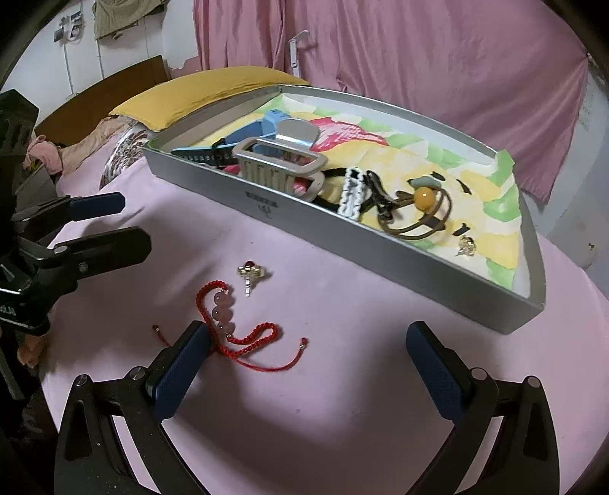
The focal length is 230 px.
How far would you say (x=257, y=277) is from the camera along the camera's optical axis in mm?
132

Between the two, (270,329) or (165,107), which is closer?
(270,329)

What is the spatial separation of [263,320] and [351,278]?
5.5 cm

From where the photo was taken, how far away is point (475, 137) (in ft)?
2.661

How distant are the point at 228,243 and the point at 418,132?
0.278 metres

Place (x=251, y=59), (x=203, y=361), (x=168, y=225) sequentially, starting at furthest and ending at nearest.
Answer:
(x=251, y=59)
(x=168, y=225)
(x=203, y=361)

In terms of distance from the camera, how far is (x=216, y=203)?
6.61 inches

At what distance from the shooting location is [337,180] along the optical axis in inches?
7.11

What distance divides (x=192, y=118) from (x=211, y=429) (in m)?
0.289

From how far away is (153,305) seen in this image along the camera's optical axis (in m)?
0.118

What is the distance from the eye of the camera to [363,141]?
230 mm

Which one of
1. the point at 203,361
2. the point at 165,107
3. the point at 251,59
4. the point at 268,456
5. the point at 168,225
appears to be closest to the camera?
the point at 268,456

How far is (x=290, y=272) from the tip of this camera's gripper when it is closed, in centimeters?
3.0

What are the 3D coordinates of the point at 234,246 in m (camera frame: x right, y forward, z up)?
(-0.046, 0.145, 0.007)

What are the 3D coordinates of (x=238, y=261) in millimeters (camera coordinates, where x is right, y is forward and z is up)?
(-41, 139, -3)

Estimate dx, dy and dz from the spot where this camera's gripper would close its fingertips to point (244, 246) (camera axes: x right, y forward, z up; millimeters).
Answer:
(-40, 16, 43)

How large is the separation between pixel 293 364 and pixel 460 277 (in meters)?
0.092

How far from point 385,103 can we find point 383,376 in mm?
320

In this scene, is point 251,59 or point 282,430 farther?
point 251,59

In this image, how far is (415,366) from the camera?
0.101 m

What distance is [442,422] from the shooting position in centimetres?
8.2

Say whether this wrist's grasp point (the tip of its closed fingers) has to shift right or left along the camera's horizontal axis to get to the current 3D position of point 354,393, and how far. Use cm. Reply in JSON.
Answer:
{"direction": "right", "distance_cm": 2.2}

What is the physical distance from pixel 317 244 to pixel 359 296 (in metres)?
0.040

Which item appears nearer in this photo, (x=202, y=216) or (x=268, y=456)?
(x=268, y=456)

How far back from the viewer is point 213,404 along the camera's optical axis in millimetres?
90

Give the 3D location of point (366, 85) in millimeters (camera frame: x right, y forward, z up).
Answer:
(324, 978, 915)

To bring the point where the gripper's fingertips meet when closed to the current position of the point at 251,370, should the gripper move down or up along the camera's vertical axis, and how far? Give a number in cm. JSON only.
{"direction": "down", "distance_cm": 1.8}
